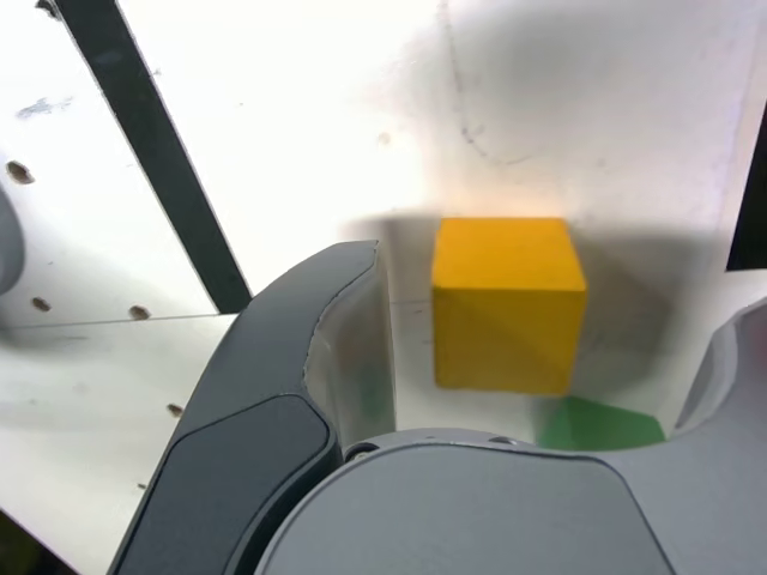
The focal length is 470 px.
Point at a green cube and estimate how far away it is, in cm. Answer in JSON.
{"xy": [599, 427], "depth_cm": 18.8}
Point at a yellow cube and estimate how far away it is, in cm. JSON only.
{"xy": [508, 300], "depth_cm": 12.1}
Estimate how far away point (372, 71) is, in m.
0.133
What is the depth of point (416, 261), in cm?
16.8
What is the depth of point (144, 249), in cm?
18.6
